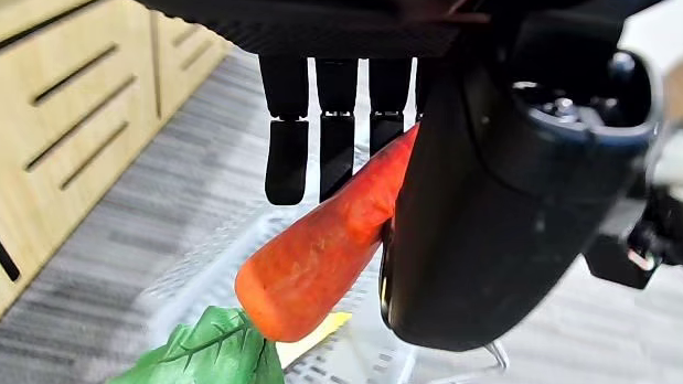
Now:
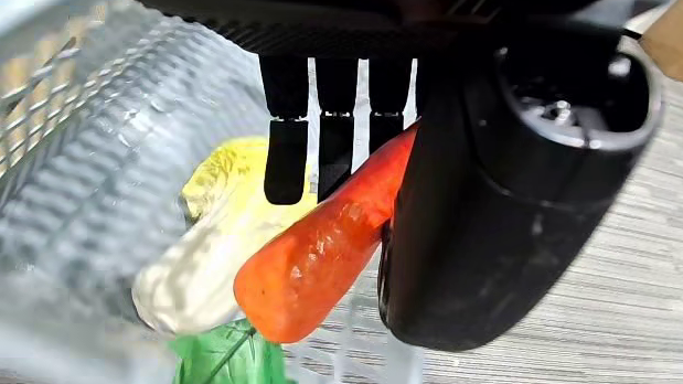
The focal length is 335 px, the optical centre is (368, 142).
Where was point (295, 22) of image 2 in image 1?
on the gripper
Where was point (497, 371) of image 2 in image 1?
out of view
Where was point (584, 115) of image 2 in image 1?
on the gripper
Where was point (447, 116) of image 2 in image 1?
on the gripper
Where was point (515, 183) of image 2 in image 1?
on the gripper
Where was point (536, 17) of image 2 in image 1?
on the gripper
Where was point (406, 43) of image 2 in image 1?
on the gripper
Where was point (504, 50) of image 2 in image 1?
on the gripper
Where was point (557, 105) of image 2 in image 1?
on the gripper
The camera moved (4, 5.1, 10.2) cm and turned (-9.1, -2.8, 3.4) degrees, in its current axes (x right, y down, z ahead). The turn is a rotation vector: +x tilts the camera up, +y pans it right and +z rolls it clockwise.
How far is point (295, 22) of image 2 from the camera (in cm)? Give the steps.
In image 1: it moves with the camera, so can't triangulate
Depth ≈ 6.5 cm
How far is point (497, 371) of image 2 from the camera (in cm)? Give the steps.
In image 1: out of view, so can't triangulate
Depth ≈ 62.5 cm
